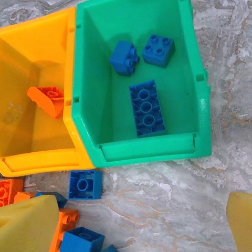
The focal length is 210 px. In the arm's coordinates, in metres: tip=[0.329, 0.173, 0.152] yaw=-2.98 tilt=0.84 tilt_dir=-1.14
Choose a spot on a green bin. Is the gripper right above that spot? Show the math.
Green bin: at (198, 89)
Spot straight below the gripper: (179, 202)
Gap right in the picture ~ 0.032 m
Gap up in the picture ~ 0.085 m
Picture right, in the arm's axes = (cos(yaw), sin(yaw)) = (cos(-2.98), sin(-2.98)) = (-0.987, -0.161)
Picture up, in the arm's axes = (-sin(yaw), cos(yaw)) = (0.161, -0.987)
Move = gap right * picture right + gap up * picture up = 0.032 * (-0.987, -0.161) + 0.085 * (0.161, -0.987) = (-0.018, -0.089) m
Target = tip + move = (0.329, 0.173) + (-0.018, -0.089) = (0.311, 0.084) m
Length of the move = sqrt((-0.018)**2 + (-0.089)**2) = 0.091 m
Lined up (within 0.02 m)? 0.091 >= 0.02, so no
